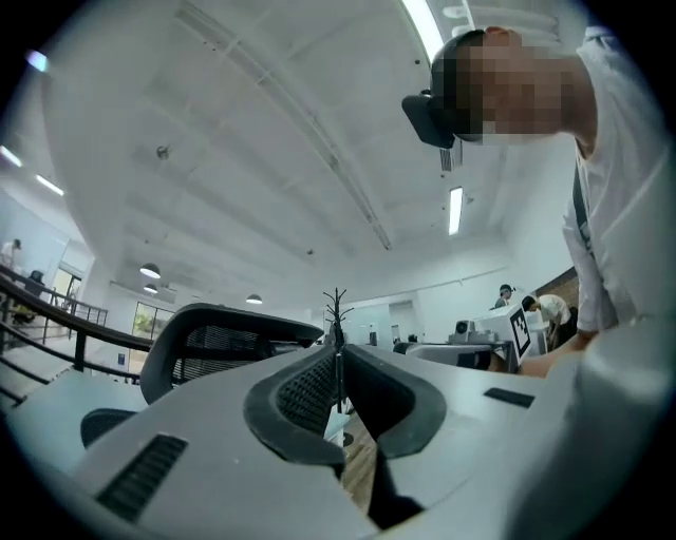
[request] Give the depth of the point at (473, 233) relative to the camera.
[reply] 3.80 m
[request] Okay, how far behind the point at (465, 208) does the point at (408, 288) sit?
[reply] 1.13 m
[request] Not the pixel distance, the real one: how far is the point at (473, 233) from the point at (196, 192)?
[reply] 7.09 m
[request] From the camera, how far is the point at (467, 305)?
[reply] 3.42 m
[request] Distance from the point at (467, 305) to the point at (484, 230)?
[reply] 2.31 m
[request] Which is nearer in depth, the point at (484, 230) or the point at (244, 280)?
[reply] the point at (484, 230)
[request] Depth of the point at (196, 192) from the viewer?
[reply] 2.53 m
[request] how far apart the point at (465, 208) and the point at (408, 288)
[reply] 2.57 m
